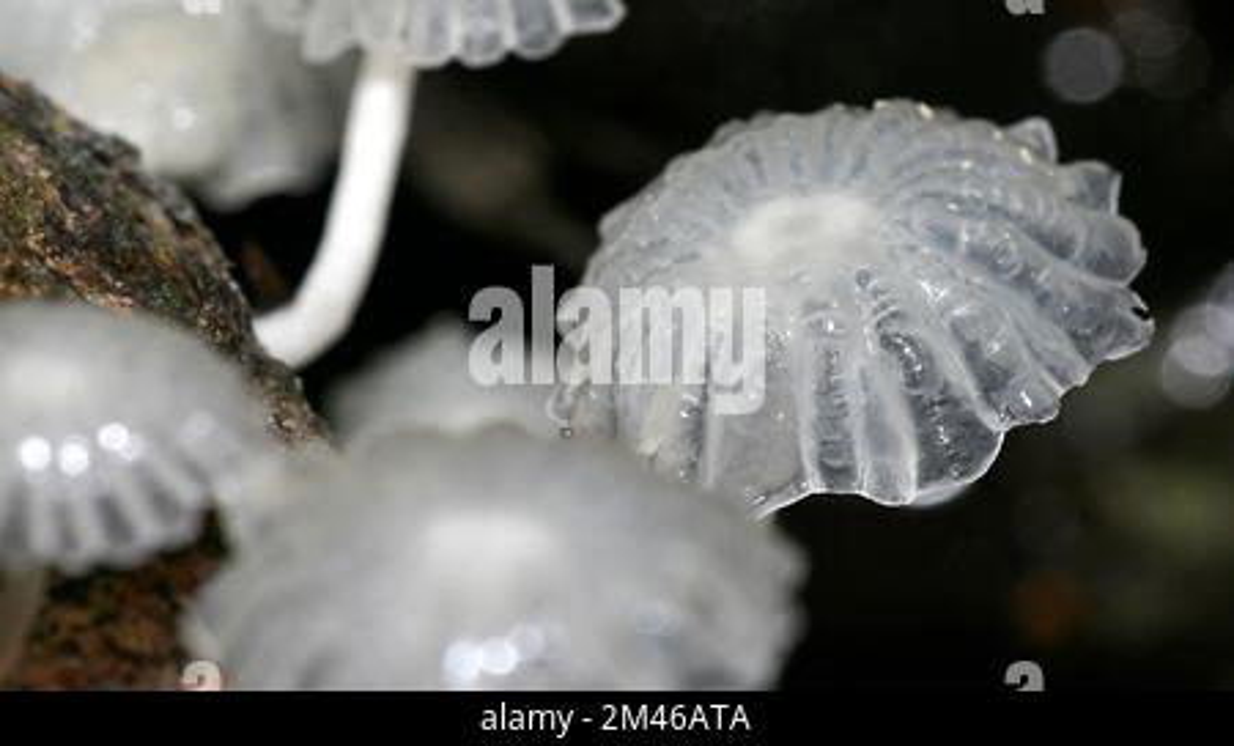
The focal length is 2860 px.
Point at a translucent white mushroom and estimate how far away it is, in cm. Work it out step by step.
Pixel: (503, 577)
Edge pixels: (207, 588), (799, 577)
Apparent size = sqrt((799 - 207)^2 + (588 - 577)^2) = 592 px
Physical size ≈ 1.0 cm
Depth = focal length * physical size / apparent size = 2860 * 1.0 / 592 = 4.8 cm
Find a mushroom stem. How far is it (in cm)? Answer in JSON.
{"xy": [349, 215], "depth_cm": 7.5}
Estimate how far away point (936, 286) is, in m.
0.060
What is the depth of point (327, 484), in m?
0.051
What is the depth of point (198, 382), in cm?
5.2
